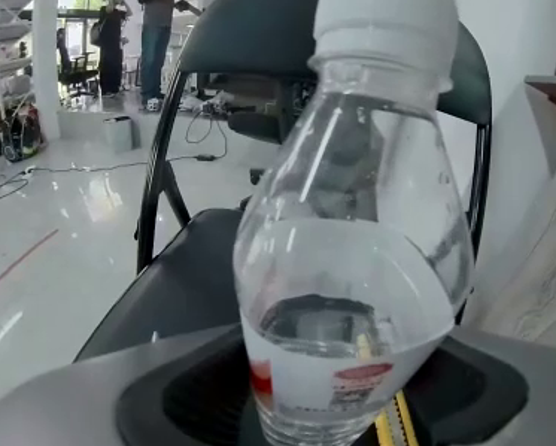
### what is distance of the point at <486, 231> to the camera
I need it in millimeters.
around 276 mm

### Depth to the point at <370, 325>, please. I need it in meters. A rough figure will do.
around 0.04 m

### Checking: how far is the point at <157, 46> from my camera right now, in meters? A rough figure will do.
around 1.85 m

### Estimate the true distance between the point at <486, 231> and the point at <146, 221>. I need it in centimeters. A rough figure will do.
around 51 cm

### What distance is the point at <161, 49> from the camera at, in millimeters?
around 1921 mm

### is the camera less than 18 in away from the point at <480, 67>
yes

